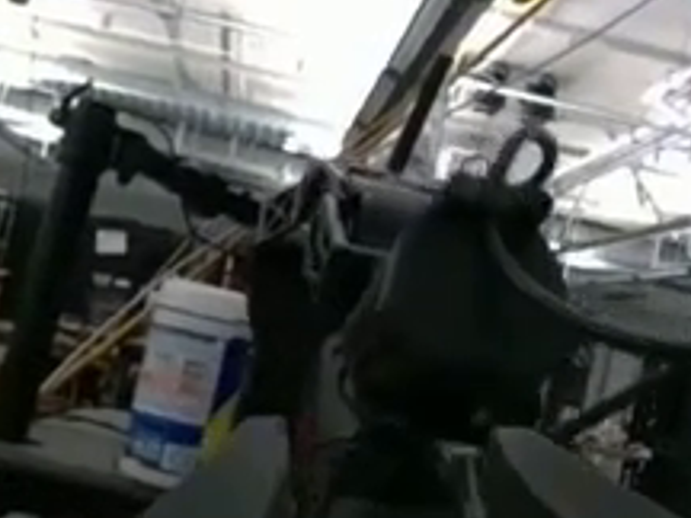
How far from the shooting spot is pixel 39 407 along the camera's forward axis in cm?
114.2

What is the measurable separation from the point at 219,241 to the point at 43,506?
34.0 centimetres

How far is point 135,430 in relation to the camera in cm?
100.1

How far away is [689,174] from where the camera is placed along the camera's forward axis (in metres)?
4.668

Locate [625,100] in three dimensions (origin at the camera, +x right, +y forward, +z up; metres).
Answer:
(1.201, 4.536, 0.680)

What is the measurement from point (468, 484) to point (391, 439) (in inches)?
1.15

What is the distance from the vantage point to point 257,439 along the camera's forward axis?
0.100 m

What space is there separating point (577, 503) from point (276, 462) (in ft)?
0.088

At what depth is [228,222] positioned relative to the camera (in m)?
1.139

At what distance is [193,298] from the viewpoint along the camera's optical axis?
99.8cm

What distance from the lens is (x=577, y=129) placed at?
4.643 meters

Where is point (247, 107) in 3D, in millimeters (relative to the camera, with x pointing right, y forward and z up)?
(-465, 4891, 712)

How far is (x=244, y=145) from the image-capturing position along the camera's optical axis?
16.060 ft

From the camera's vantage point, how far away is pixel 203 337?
3.254 ft

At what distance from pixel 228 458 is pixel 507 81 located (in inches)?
183.27

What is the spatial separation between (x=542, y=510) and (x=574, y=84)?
466.2 cm

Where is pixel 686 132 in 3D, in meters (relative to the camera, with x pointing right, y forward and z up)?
(1.464, 4.542, 0.543)
